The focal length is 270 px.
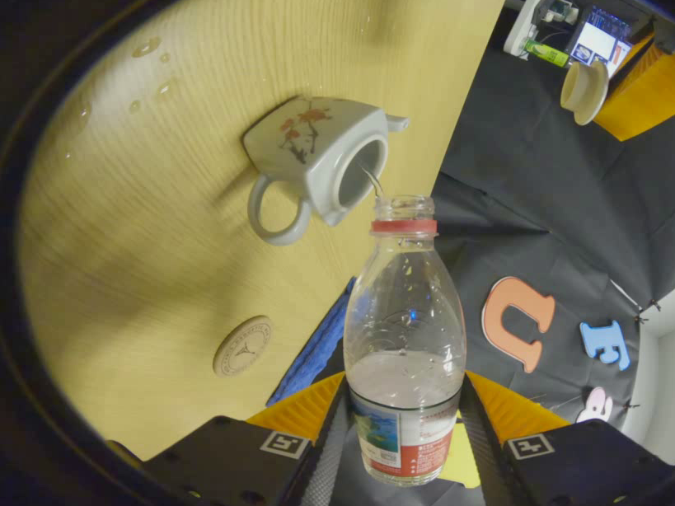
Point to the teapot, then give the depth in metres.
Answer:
[317, 166], 0.149 metres

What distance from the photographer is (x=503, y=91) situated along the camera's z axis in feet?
2.09

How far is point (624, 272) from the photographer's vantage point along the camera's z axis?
71.3cm

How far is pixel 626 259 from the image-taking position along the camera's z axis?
2.209 feet

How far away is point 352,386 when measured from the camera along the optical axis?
0.11 meters

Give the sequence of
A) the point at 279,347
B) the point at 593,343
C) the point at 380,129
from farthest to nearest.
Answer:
the point at 593,343 > the point at 279,347 > the point at 380,129

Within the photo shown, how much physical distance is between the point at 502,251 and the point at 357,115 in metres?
0.91

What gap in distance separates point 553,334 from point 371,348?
3.200 ft

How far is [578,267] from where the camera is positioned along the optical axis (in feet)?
2.68

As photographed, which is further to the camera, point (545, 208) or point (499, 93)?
point (545, 208)

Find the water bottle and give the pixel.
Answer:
[405, 344]

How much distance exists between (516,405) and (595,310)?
1.26 meters

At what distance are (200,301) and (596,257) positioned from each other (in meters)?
1.46

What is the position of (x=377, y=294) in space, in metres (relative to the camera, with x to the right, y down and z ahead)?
(0.016, 0.020, 0.110)

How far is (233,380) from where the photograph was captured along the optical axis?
0.40 meters

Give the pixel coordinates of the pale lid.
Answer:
[582,90]

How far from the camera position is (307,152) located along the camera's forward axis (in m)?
0.15

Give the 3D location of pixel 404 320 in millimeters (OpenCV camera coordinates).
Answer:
(26, 32, 101)

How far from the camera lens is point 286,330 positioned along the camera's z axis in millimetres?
494

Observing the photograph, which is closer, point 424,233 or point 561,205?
point 424,233

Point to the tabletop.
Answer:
[152, 269]

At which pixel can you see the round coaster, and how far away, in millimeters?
(243, 345), 375 millimeters
